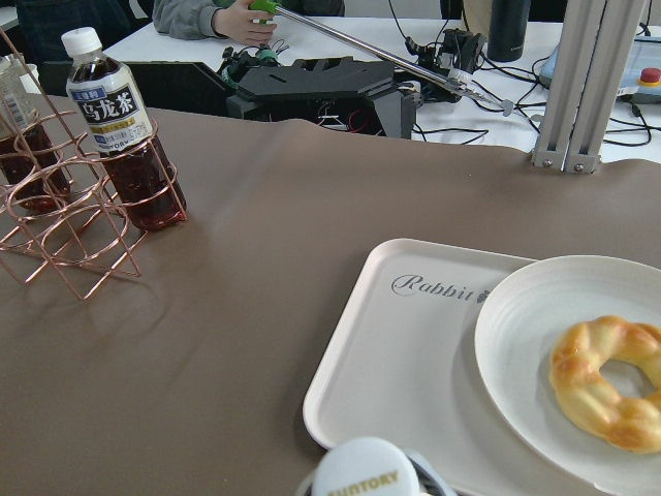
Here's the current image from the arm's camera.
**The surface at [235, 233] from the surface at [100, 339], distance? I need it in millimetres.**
174 millimetres

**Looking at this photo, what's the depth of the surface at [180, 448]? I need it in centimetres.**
36.6 centimetres

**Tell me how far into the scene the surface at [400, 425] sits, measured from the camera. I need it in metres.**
0.356 metres

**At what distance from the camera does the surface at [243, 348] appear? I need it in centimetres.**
42.4 centimetres

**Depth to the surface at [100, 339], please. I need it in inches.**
17.8 inches

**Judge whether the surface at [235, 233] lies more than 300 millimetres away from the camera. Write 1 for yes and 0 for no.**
1

